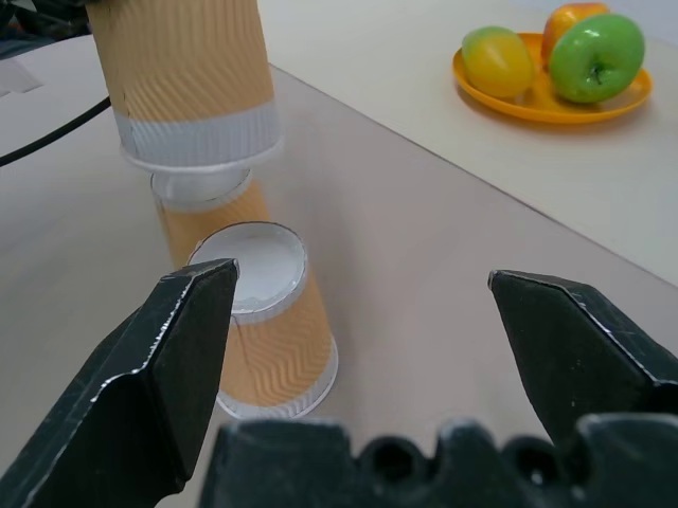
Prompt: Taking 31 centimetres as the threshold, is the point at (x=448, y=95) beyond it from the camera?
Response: Yes

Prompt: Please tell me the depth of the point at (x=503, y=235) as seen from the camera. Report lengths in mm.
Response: Roughly 304 millimetres.

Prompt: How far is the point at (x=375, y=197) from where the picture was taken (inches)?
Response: 13.3 inches, roughly.

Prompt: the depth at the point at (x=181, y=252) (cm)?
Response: Somewhere near 22.2 centimetres.

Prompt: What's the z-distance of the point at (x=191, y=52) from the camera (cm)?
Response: The depth is 15.0 centimetres.

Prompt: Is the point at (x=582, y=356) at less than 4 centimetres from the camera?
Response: No

